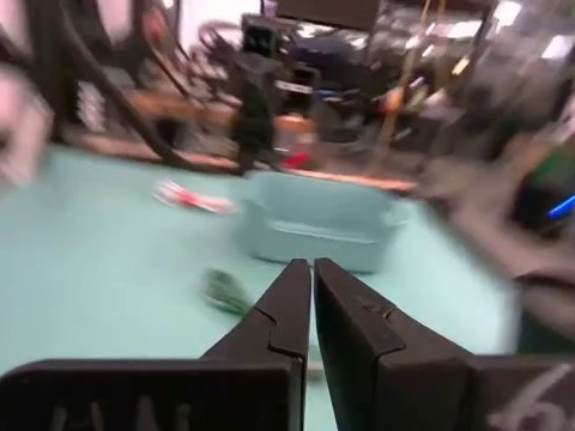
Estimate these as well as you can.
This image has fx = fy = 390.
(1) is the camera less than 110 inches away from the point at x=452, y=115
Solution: No.
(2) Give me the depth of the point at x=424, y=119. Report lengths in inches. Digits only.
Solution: 171.4
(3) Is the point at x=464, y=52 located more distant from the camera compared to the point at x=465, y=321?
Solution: Yes.
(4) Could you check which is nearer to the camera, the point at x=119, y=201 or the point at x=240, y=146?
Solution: point at x=119, y=201
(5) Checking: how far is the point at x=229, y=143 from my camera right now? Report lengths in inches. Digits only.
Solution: 28.8
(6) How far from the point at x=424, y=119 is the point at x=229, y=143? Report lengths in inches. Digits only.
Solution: 160.9
